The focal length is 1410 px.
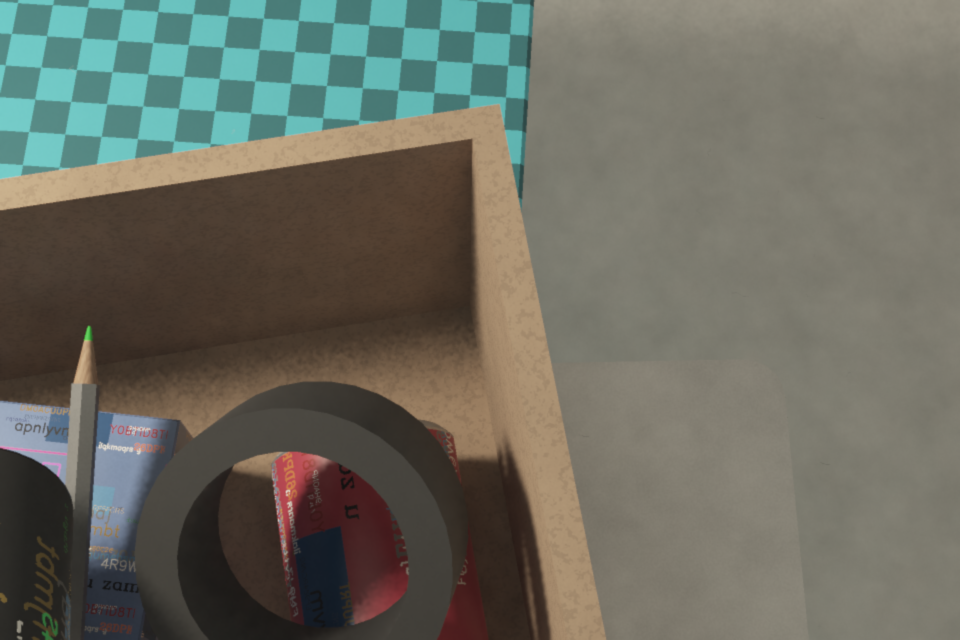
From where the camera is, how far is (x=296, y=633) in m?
0.500

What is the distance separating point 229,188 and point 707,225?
2.899 ft

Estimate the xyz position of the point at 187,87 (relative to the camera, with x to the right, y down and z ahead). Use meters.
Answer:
(-0.138, -0.110, 0.668)

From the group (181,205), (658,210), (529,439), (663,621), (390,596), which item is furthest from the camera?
(658,210)

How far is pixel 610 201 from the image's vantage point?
51.78 inches

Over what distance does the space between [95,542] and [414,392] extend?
0.158 metres

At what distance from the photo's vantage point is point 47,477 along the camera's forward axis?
0.459 m

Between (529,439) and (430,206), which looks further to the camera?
(430,206)

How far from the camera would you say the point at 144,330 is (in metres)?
0.589

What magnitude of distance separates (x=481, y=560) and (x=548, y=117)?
80.7 cm

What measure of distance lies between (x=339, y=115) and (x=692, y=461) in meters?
0.229

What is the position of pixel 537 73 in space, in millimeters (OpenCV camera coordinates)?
(55, -237, 1358)

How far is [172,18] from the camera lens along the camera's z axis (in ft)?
2.232

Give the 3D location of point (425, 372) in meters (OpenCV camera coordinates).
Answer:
(-0.024, 0.023, 0.620)

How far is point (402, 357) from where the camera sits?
0.622 metres

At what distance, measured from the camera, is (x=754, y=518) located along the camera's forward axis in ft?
1.981

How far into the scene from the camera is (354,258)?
554 millimetres

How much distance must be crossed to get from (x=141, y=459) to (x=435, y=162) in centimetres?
15.9

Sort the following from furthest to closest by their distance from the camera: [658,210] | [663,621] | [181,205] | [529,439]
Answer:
[658,210], [663,621], [181,205], [529,439]

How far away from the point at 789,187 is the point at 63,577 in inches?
39.18

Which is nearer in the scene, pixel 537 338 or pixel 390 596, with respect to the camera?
pixel 537 338

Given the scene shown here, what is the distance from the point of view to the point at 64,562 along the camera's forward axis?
0.448m
